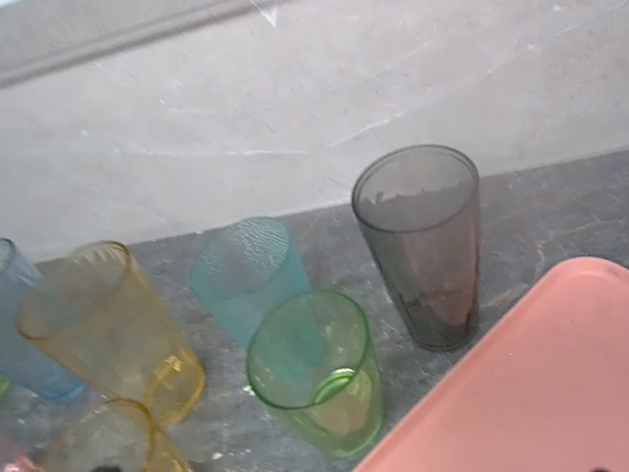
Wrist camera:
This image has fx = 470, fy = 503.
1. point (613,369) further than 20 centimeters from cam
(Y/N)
Y
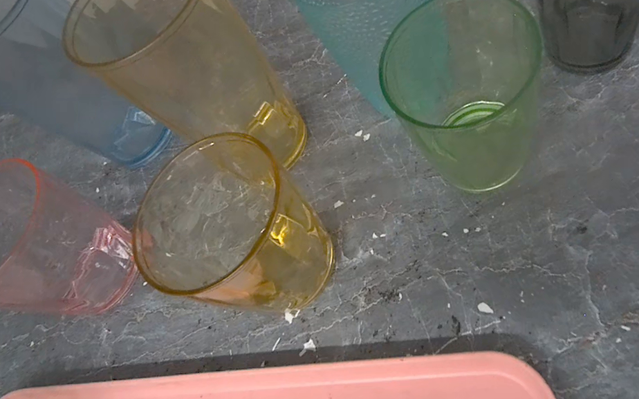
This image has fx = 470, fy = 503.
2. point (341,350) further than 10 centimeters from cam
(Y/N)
Y
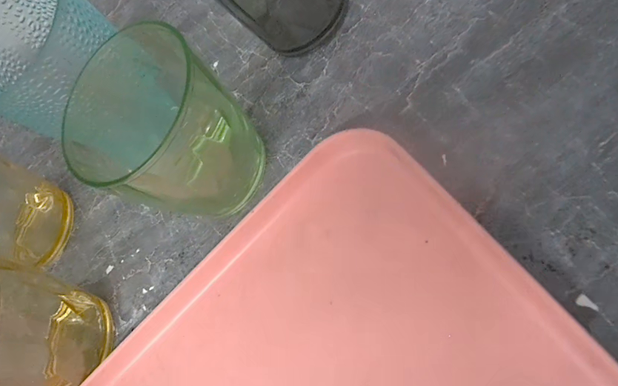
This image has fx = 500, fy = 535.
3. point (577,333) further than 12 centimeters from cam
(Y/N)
Y
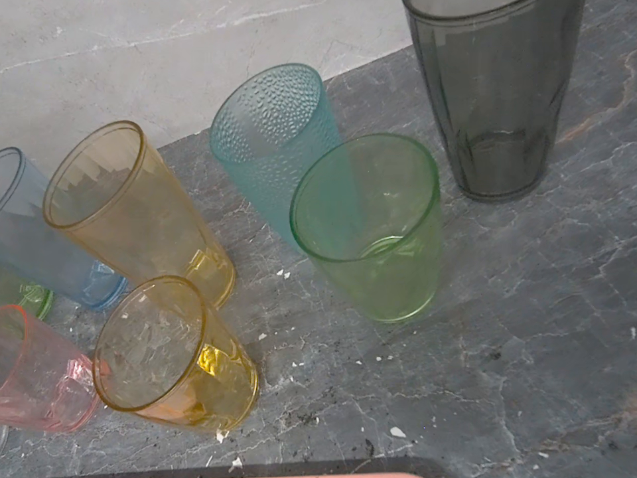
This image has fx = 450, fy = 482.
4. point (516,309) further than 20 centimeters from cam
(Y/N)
Y
